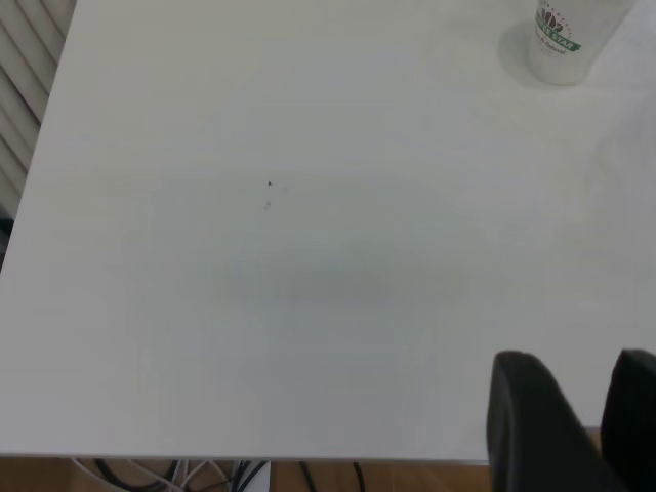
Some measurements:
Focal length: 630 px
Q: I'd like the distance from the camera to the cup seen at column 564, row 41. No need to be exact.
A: about 554 mm
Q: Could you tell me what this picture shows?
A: A mostly bare white tabletop seen from above, with a white cup at the top right, black gripper fingers at the bottom right and cables below the table's edge.
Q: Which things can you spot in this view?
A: White tabletop, paper cup, cables, black gripper fingers
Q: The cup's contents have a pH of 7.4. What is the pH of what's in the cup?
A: The pH of the cup's contents is 7.4.
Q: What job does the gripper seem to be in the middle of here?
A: No clear task; it isn't holding anything visible
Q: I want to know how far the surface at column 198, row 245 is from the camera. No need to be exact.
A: about 534 mm
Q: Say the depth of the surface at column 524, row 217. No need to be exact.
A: about 539 mm
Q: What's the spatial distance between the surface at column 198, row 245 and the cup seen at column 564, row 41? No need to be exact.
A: about 364 mm
